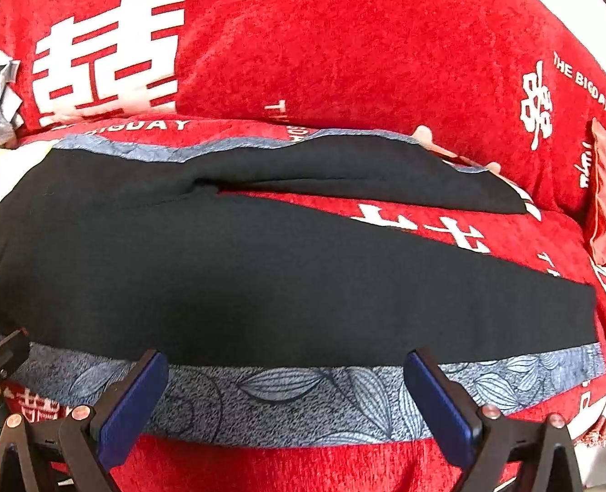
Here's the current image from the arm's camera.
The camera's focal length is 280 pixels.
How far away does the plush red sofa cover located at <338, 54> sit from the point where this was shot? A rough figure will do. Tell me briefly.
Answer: Roughly 36 cm from the viewpoint.
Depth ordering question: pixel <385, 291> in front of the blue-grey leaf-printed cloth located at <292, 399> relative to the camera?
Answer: no
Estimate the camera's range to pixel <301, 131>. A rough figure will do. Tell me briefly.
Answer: Roughly 45 cm from the viewpoint.
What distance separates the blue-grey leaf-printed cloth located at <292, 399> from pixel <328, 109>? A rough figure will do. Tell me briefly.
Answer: About 43 cm apart.
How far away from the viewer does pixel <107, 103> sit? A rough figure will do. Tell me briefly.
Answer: Approximately 39 cm.
